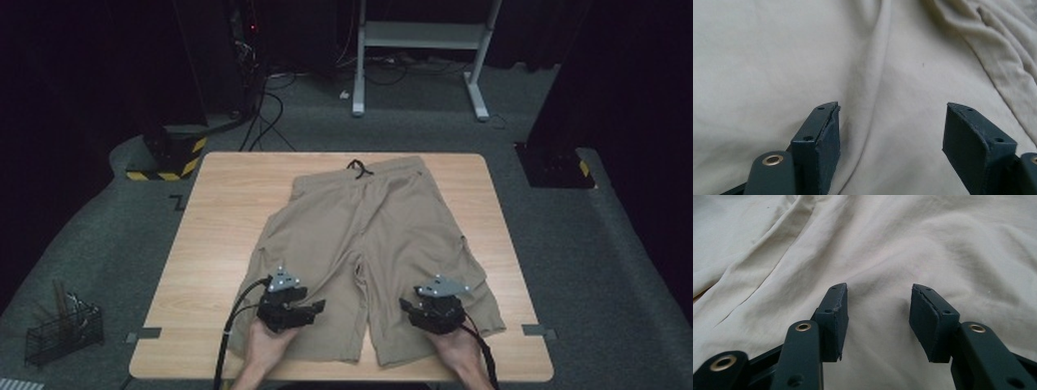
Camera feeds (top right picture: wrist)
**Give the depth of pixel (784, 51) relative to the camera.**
Around 6.2 inches.

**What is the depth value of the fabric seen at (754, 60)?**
Looks like 5.9 inches.

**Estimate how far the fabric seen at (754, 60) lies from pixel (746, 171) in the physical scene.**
roughly 2.9 inches

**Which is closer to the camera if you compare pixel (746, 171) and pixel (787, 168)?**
Closer: pixel (787, 168)

